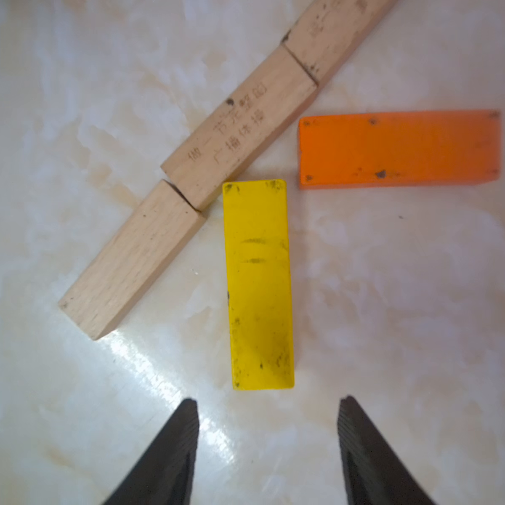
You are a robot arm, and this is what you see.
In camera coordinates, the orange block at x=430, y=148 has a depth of 13 cm.
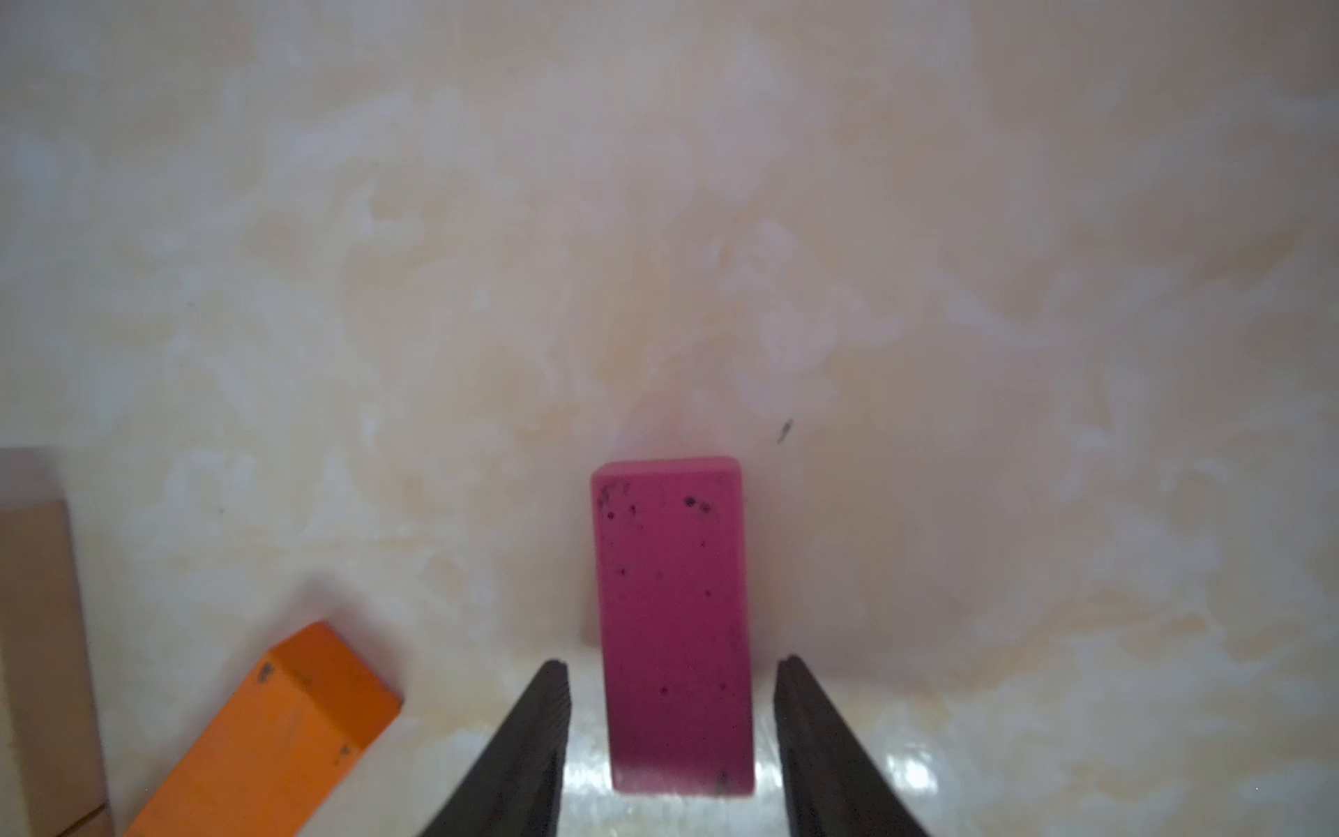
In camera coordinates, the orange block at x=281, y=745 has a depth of 10 cm.
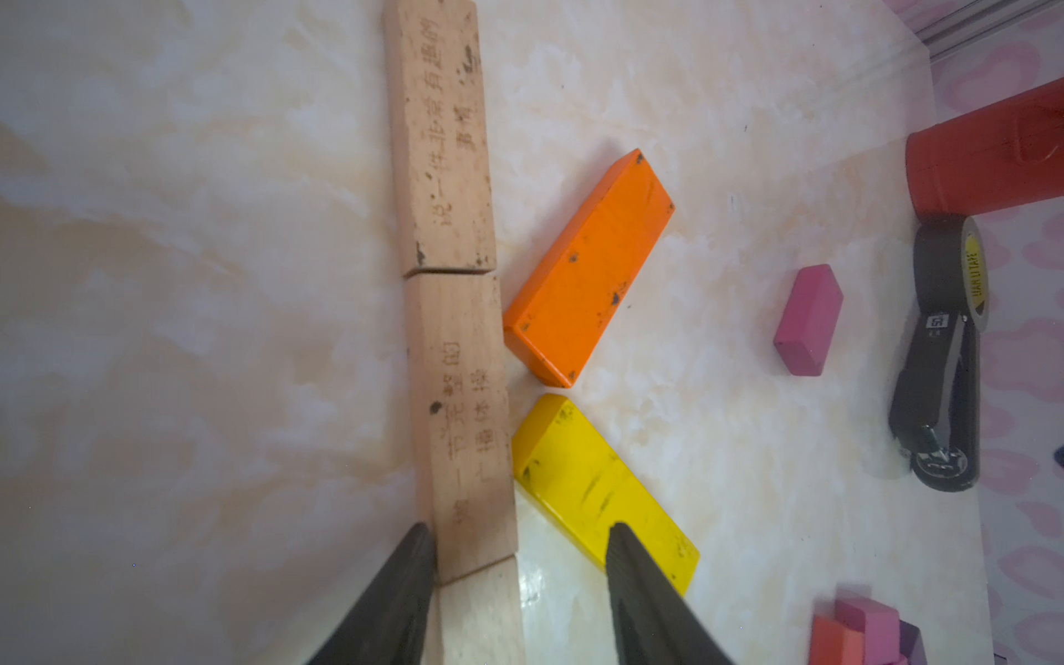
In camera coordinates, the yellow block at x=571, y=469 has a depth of 12 cm.
